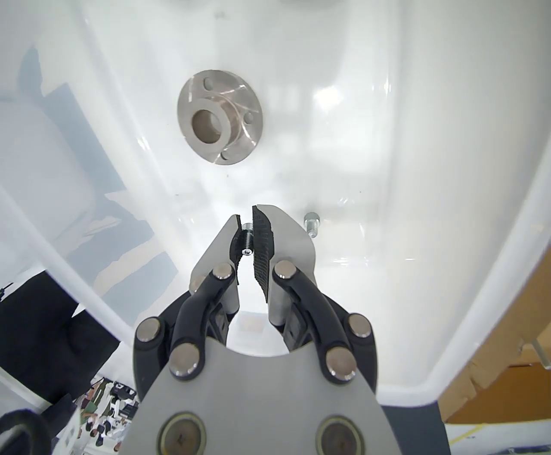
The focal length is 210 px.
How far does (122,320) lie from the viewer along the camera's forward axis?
138 millimetres

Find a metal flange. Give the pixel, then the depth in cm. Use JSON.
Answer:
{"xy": [220, 116], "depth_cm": 11.1}

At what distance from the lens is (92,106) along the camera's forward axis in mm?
151

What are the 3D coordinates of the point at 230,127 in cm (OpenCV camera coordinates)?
(-1.9, -5.1, 11.4)

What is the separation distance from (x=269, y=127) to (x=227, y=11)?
0.203ft

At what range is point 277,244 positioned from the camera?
0.322ft

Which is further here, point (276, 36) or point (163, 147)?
point (163, 147)

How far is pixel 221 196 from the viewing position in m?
0.174

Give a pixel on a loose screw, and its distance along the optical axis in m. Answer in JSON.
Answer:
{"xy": [311, 223], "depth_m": 0.157}

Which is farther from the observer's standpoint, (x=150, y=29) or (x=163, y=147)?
(x=163, y=147)

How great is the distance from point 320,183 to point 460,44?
0.102m

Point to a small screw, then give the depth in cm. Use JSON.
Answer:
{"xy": [246, 241], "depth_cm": 12.0}

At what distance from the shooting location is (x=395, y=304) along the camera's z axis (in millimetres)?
202

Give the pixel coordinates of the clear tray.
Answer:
(494, 281)

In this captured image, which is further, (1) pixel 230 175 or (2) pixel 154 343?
(1) pixel 230 175

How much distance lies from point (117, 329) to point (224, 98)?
162 millimetres

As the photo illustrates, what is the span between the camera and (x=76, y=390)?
0.521 metres

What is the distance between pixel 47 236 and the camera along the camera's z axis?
10.5 centimetres

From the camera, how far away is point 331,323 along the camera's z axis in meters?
0.067

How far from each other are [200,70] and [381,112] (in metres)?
0.110

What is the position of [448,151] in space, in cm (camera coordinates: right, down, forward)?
(11.1, -4.1, 11.6)
